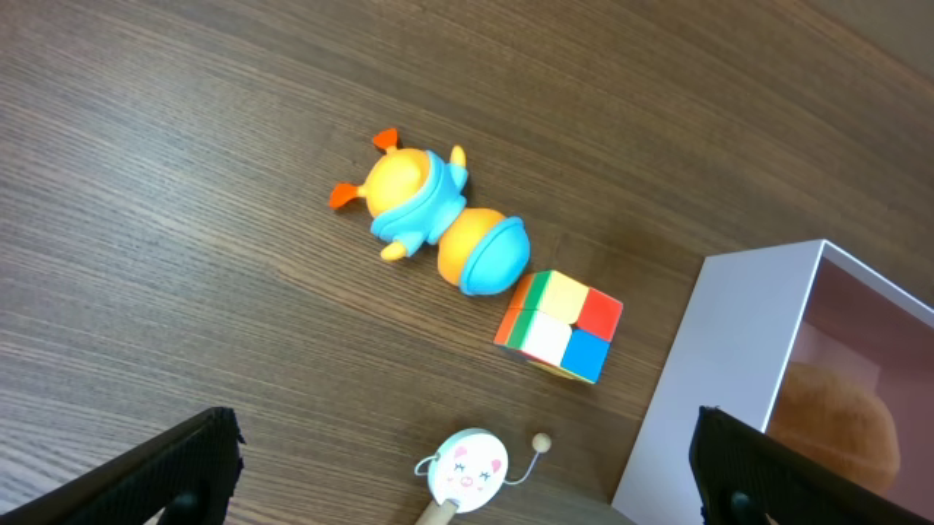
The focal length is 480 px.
fingertip-to-colour cube distance:
17.8 cm
